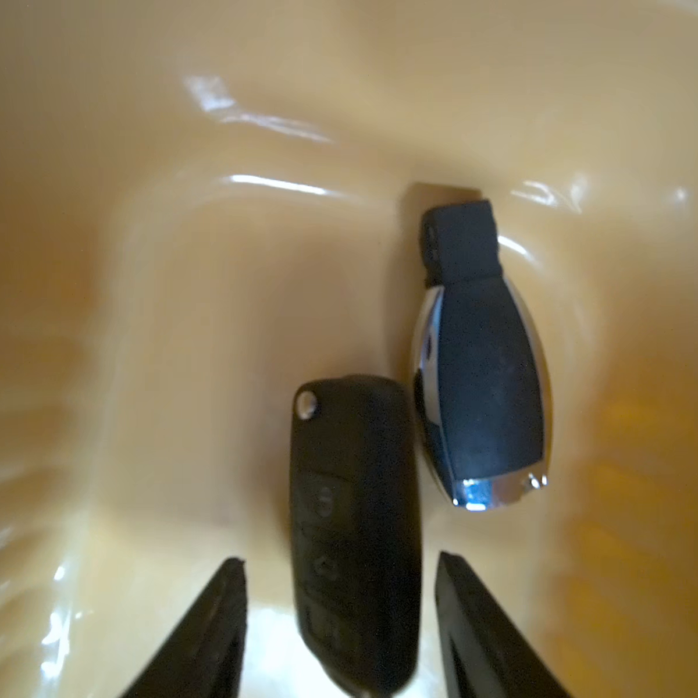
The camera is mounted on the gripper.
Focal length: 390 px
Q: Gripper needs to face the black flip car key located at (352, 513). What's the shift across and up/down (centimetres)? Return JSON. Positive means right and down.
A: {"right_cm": 0.4, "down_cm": -2.1}
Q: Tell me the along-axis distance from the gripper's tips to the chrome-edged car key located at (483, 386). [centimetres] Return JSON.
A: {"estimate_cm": 2.3}
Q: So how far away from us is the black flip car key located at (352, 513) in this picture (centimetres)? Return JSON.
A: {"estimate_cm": 8.4}
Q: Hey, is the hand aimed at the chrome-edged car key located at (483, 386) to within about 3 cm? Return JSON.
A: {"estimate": false}
